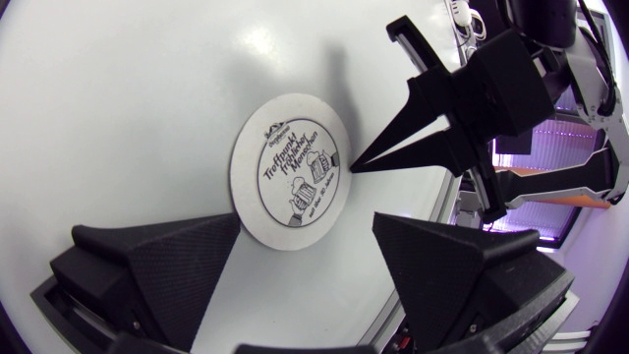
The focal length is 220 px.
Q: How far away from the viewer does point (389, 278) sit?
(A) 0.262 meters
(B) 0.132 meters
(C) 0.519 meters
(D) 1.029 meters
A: (A) 0.262 meters
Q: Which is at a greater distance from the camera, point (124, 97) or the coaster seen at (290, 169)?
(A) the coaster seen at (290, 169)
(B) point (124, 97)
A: (A) the coaster seen at (290, 169)
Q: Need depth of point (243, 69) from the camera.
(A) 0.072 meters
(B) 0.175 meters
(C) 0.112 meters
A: (C) 0.112 meters
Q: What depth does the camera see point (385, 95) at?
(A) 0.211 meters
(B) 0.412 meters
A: (A) 0.211 meters
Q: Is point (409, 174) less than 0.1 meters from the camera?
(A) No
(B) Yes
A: (A) No
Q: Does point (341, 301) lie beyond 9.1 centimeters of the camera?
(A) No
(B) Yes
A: (B) Yes
